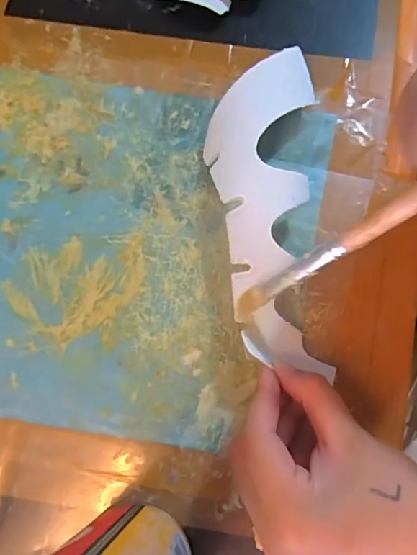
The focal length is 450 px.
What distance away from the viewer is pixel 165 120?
11.98 inches

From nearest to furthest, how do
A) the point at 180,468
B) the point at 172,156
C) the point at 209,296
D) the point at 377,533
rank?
the point at 377,533 < the point at 180,468 < the point at 209,296 < the point at 172,156

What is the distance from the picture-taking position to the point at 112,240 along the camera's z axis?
0.284 metres

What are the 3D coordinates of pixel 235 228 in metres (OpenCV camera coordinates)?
(0.016, -0.027, 0.251)

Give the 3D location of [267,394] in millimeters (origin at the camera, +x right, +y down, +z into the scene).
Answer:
(29, 57, 213)

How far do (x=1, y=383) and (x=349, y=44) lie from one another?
1.033ft

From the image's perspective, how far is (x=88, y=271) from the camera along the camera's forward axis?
0.280 m

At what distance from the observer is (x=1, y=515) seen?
0.793 feet

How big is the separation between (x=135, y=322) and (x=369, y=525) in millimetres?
163

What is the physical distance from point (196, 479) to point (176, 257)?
13.0 centimetres

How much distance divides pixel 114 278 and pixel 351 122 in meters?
0.183

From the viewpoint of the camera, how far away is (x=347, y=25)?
0.323m

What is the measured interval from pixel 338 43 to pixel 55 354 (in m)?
0.277

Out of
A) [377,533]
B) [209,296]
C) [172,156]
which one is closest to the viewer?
[377,533]

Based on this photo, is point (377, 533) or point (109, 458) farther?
point (109, 458)

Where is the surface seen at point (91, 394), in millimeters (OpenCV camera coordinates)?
(-67, 68, 257)

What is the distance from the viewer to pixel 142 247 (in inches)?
11.04

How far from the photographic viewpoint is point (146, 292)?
27.2cm

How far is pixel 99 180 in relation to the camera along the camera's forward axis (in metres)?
0.296

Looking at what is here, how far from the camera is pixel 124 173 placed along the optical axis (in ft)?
0.972

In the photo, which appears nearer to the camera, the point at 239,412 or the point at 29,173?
the point at 239,412

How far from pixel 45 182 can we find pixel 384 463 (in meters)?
0.256

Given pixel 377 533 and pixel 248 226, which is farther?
pixel 248 226
